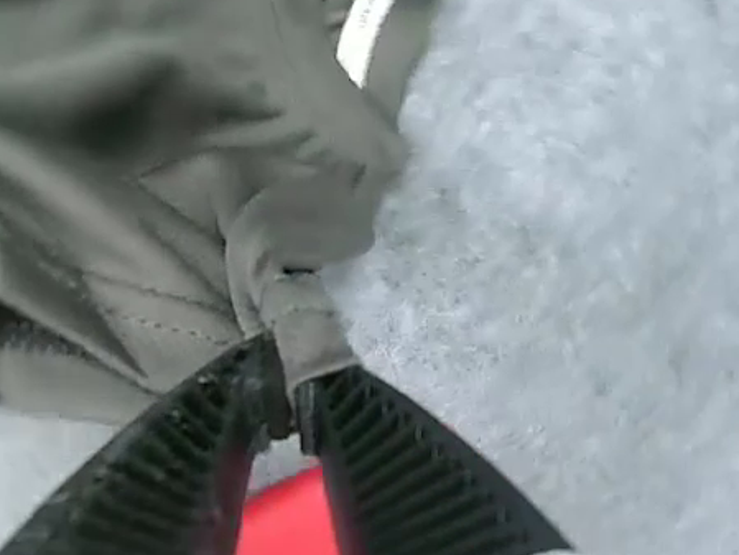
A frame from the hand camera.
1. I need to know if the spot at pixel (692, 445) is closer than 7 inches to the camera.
Nope.
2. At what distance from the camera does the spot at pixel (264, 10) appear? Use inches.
8.7
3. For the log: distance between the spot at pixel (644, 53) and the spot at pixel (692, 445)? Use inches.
6.3
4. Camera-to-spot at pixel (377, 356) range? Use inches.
10.8
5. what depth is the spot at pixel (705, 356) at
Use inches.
12.1
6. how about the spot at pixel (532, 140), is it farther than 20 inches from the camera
Nope.
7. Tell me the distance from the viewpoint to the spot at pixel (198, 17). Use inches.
8.6
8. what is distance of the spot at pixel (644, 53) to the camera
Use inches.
10.5
